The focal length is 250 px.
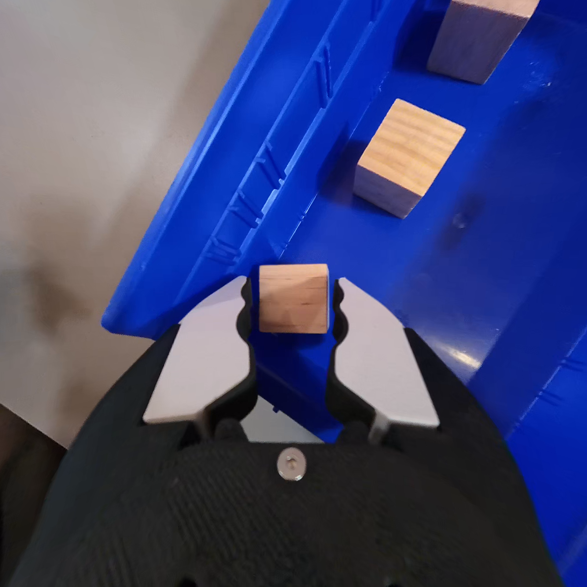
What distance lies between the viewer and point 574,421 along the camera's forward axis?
127 millimetres

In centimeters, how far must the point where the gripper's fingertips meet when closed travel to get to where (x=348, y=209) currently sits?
7.0

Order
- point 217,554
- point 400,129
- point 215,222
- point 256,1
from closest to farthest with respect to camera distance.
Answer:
point 217,554 → point 215,222 → point 400,129 → point 256,1

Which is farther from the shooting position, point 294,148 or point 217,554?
point 294,148

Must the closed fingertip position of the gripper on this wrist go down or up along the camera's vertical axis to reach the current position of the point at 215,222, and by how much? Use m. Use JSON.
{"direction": "up", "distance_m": 0.023}

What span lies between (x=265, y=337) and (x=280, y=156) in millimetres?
111

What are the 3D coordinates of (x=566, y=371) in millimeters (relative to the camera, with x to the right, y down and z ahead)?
(158, 45, 143)

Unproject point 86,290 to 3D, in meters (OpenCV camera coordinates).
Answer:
(-0.177, -0.003, 0.210)

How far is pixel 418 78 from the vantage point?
16.5cm

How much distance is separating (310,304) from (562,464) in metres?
0.147

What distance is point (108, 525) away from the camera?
42 millimetres

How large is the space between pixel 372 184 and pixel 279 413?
165mm

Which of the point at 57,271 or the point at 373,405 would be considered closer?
the point at 373,405

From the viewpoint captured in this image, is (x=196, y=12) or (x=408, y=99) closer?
(x=408, y=99)

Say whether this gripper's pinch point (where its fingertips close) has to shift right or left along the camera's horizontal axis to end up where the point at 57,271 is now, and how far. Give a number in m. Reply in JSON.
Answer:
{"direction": "left", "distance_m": 0.207}

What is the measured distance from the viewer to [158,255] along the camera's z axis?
0.089m

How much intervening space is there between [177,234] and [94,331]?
0.179 meters

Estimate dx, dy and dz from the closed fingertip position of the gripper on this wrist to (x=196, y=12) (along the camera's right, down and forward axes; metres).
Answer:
(-0.077, -0.218, 0.051)

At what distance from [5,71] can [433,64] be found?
14.61 inches

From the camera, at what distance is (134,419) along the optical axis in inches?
2.43

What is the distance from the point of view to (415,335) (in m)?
0.090

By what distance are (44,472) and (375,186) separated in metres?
0.357

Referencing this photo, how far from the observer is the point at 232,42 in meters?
0.191

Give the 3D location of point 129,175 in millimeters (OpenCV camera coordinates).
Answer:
(-137, -98, 205)

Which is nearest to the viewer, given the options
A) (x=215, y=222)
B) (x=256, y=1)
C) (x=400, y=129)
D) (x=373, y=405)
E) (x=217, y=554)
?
(x=217, y=554)

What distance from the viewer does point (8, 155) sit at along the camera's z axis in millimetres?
227

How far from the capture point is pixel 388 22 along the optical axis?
0.431ft
